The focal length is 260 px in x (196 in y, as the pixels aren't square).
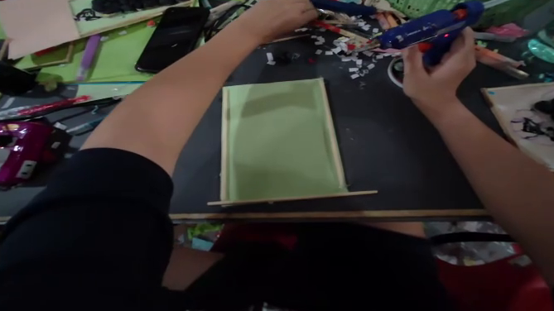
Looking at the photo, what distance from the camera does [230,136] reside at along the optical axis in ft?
1.174

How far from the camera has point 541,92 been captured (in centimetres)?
32.0

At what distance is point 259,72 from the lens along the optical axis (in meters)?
0.373

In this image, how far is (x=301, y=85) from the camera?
0.359 meters

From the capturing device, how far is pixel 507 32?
0.322 m

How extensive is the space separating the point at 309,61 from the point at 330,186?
23.6cm

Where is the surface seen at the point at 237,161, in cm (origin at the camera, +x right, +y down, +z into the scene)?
(-5.0, 0.7, 35.0)

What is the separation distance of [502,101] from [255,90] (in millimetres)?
342

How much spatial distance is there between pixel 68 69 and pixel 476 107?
624mm

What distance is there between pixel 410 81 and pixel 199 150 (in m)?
0.289

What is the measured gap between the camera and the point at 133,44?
400mm

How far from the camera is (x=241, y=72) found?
37.6 cm

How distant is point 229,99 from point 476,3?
1.041ft

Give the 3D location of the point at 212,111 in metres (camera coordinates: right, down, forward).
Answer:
(-0.092, -0.083, 0.371)

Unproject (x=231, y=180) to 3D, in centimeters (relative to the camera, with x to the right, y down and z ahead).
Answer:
(-5.5, 3.6, 34.5)

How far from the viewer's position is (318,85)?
0.353m

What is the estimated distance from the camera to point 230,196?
1.118 ft
